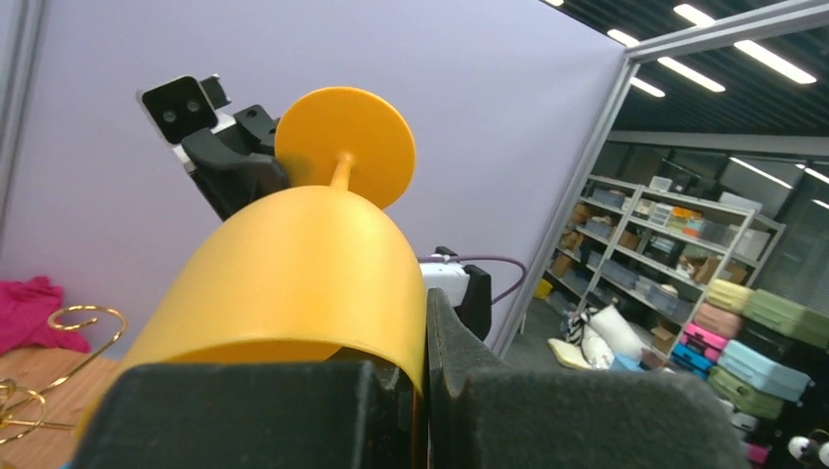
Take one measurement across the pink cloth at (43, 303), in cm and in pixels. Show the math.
Real span ~ 13.4 cm
Edges: (43, 276), (44, 346)
Span in pixels = sqrt((44 - 43)**2 + (346 - 276)**2) = 70 px
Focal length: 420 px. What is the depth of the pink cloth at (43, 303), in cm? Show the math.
Depth = focal length * real span / span in pixels = 420 * 13.4 / 70 = 80.4 cm
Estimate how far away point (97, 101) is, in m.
0.739
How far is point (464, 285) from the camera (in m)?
0.537
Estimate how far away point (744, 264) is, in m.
3.879
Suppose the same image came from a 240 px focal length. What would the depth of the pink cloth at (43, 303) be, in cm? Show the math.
Depth = focal length * real span / span in pixels = 240 * 13.4 / 70 = 45.9 cm
